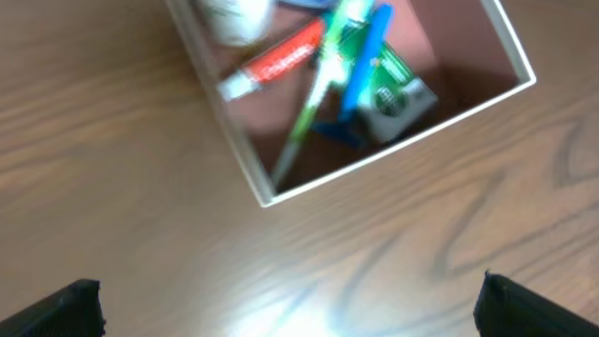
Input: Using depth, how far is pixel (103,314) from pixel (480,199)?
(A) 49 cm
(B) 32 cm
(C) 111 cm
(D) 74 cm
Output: (B)
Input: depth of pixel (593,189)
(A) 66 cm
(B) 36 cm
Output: (B)
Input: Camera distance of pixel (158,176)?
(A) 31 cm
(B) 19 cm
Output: (A)
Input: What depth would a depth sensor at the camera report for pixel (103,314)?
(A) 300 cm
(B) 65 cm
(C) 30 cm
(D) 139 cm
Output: (C)
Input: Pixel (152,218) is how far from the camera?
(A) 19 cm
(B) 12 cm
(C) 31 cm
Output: (C)
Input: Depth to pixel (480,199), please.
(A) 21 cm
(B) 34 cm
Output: (B)
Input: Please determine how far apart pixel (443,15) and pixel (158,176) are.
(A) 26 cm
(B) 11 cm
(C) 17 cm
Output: (A)
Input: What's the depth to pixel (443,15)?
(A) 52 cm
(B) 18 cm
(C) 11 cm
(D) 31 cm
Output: (D)
